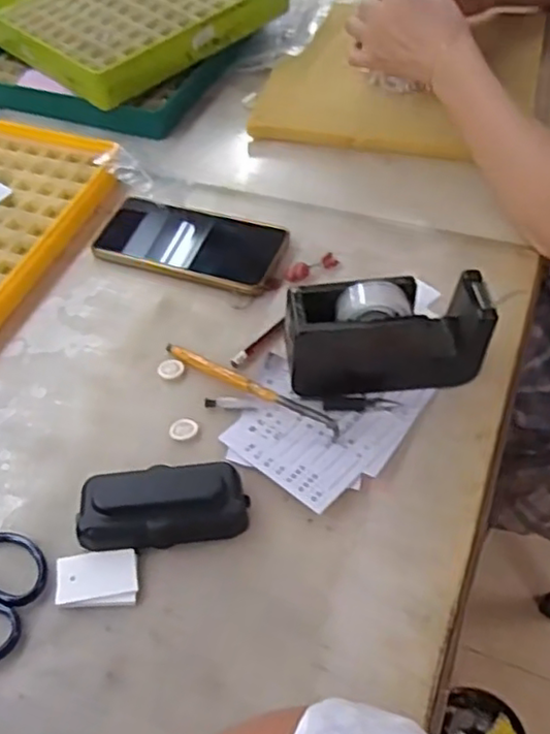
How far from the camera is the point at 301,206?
0.627 metres

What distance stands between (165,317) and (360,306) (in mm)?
168

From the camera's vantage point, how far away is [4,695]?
1.207 feet

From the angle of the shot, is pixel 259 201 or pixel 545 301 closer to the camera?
pixel 259 201

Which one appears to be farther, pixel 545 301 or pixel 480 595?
pixel 480 595

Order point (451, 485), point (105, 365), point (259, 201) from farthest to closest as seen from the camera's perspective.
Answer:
point (259, 201)
point (105, 365)
point (451, 485)

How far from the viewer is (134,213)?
2.009 feet

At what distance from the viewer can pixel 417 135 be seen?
68.4 centimetres

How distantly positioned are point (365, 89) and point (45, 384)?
0.432 meters

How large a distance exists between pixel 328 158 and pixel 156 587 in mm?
461

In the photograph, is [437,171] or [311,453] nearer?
[311,453]

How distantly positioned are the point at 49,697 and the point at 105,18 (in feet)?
2.314

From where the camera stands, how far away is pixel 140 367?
0.515 meters

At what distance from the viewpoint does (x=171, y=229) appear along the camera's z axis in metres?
0.607

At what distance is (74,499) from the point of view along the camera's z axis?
432 millimetres

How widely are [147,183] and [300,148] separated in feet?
0.534

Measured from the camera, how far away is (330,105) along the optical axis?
2.256 ft

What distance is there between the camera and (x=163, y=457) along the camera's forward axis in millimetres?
459

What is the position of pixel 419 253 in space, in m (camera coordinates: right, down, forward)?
(0.118, -0.094, 0.591)

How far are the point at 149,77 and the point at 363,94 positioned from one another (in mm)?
216

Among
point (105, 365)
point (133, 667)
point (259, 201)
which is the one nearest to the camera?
point (133, 667)

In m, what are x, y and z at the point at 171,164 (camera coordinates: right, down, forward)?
(-0.103, -0.197, 0.657)

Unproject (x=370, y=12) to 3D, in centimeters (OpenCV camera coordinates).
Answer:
(8.7, -33.3, 66.3)
